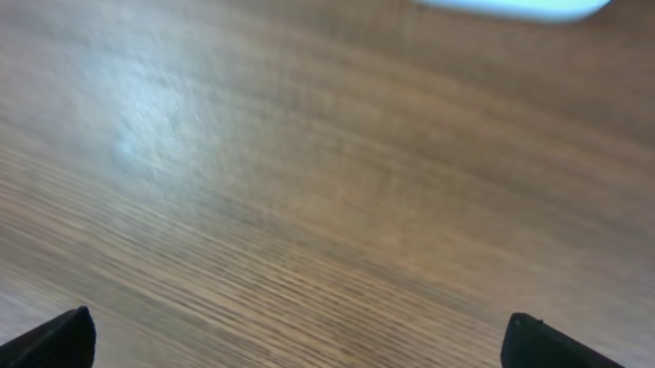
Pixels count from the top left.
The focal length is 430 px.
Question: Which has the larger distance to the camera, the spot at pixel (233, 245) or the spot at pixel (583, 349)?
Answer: I'd go with the spot at pixel (233, 245).

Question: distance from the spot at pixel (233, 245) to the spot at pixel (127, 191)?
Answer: Roughly 6.2 cm.

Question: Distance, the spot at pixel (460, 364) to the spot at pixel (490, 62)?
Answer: About 14.1 cm apart.

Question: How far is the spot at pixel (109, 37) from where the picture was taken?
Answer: Depth: 21.8 cm.

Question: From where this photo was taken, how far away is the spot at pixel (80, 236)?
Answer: Roughly 21.1 cm.

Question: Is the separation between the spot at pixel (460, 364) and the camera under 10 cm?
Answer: No

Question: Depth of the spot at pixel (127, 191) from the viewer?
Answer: I'd estimate 21.1 cm.

